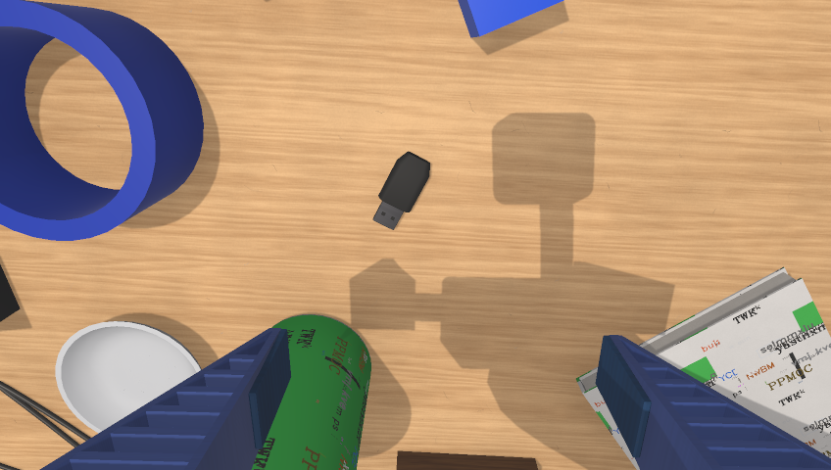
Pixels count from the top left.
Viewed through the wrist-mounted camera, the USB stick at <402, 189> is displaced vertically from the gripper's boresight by 1.8 centimeters up.
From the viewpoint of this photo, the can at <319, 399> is 21.9 centimeters away.
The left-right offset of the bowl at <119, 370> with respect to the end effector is 18.2 centimeters to the left.
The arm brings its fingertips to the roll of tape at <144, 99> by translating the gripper 11.4 centimeters to the left, 6.4 centimeters up and 7.6 centimeters forward.
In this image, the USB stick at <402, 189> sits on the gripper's left.
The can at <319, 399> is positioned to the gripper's left.
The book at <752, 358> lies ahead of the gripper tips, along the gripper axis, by 11.2 centimeters.
